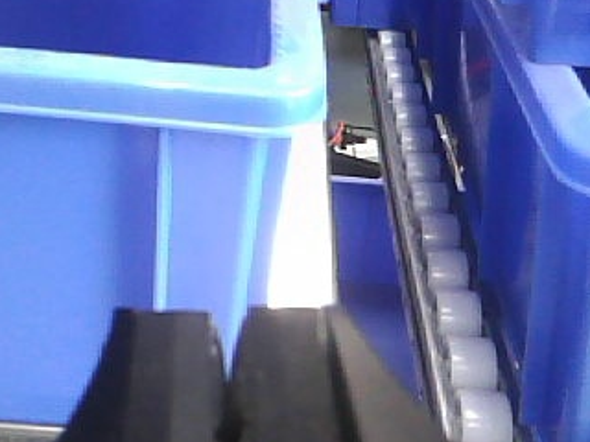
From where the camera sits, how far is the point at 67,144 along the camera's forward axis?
0.282 metres

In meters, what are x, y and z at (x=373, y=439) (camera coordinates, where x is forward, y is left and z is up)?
(0.088, -0.007, -0.020)

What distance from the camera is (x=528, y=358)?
398 mm

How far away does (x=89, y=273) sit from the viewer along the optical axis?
317 mm

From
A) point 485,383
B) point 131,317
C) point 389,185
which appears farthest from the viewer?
point 389,185

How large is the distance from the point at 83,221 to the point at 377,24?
1.750 feet

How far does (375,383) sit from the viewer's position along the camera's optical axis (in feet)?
0.314

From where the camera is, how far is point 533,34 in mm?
344

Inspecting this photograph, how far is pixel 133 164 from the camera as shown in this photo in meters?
0.287

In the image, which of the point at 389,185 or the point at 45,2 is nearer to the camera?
the point at 45,2

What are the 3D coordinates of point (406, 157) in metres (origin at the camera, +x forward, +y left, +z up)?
(0.628, -0.075, 0.044)

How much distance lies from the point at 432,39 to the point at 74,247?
43.2 centimetres

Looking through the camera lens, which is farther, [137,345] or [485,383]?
[485,383]

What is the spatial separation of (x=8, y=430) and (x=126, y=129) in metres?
0.149

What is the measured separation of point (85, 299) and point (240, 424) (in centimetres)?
23.9

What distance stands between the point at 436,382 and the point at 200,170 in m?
0.219

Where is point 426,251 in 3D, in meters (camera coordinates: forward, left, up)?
(0.542, -0.075, -0.017)

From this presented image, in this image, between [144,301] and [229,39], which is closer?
[144,301]

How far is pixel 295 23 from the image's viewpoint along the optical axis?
0.307 m

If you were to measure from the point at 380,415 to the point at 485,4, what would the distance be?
343mm

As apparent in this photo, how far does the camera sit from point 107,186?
0.961ft

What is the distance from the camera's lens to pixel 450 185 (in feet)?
1.966

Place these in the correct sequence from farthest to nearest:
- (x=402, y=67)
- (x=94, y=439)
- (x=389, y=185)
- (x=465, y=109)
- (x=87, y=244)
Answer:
1. (x=402, y=67)
2. (x=389, y=185)
3. (x=465, y=109)
4. (x=87, y=244)
5. (x=94, y=439)
